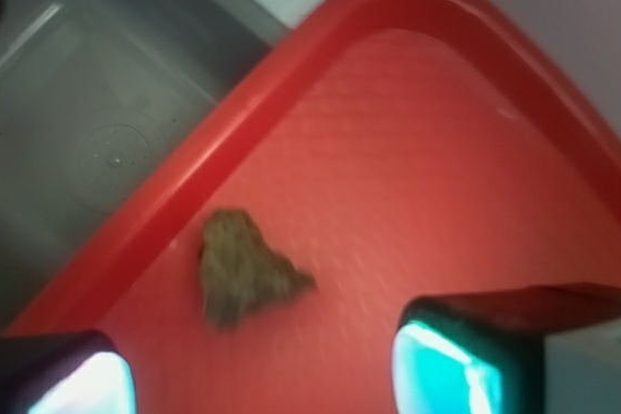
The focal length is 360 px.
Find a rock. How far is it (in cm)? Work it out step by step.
Location: (240, 269)
Endpoints: (219, 208), (263, 306)
Size in pixels = √((263 − 219)² + (306 − 208)²) = 107 px
Real size ≈ 3.3 cm
Depth = focal length × real size / size in pixels = 360 × 3.3 / 107 = 11.1 cm
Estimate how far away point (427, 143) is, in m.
0.148
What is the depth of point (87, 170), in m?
0.156
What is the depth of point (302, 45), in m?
0.135
